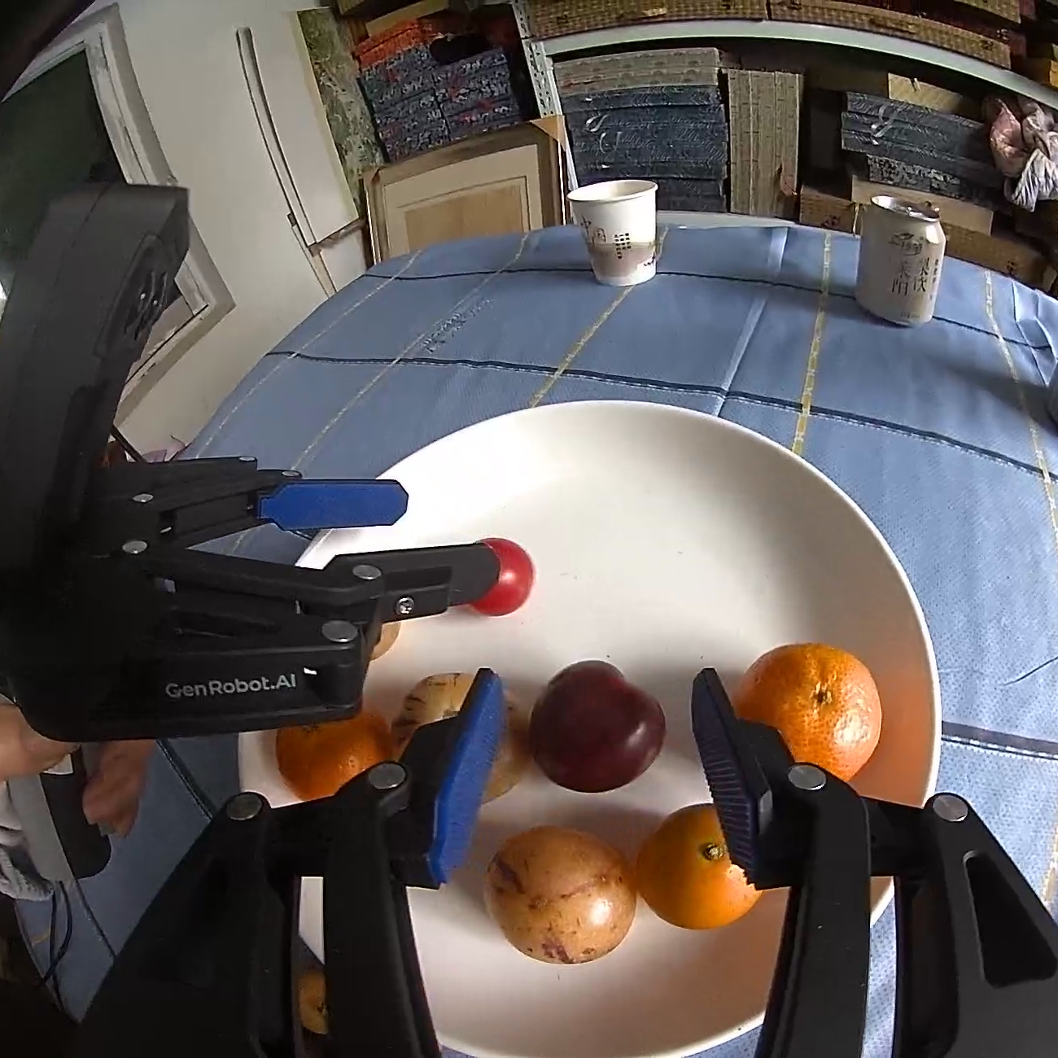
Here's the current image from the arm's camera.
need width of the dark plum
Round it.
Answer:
0.04 m
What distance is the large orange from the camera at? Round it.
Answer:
0.12 m
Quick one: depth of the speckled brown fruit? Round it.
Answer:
0.11 m
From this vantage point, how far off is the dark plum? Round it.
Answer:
0.13 m
